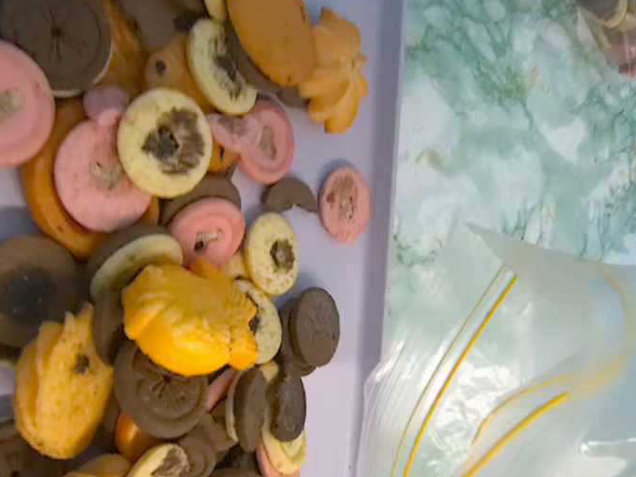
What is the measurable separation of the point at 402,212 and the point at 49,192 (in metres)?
0.188

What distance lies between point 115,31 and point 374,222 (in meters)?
0.145

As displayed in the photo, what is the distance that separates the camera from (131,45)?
8.24 inches

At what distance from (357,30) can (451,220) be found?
11.8 centimetres

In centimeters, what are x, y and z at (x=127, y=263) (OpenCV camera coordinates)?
(-5.8, 0.7, 19.3)

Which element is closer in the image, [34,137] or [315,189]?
[34,137]

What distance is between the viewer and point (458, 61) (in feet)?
1.177

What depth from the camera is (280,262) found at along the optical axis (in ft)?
0.855

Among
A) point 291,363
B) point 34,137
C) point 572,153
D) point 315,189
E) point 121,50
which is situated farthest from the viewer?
point 572,153

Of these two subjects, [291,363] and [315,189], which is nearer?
[291,363]

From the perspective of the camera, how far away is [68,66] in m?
0.189

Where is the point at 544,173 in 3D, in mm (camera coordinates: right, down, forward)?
(154, -40, 439)

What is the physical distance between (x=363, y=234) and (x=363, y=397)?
7.4 centimetres

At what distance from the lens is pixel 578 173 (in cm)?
47.8

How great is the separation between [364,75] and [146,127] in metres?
0.133

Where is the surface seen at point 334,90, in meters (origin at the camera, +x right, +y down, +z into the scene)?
(0.007, -0.056, 0.265)

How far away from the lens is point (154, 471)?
0.192 metres

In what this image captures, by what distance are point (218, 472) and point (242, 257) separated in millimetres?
77

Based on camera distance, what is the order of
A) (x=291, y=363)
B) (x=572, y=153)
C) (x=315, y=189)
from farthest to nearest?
(x=572, y=153) > (x=315, y=189) > (x=291, y=363)

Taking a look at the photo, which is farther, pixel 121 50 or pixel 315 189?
pixel 315 189

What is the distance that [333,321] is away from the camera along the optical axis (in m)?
0.282

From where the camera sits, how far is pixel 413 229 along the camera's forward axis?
0.339 metres

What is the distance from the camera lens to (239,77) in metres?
0.229
